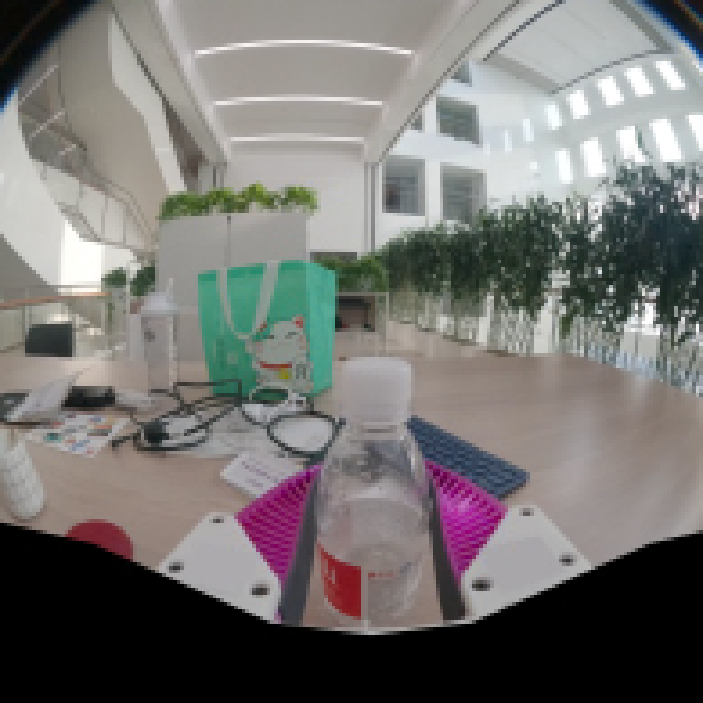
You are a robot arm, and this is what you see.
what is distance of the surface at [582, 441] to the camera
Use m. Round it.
0.38 meters

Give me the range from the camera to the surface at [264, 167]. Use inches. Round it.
237 inches

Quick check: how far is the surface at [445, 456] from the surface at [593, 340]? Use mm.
2258 millimeters

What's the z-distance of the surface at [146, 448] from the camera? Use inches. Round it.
13 inches

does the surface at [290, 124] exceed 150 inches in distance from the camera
Yes

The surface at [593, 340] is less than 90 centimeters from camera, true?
No

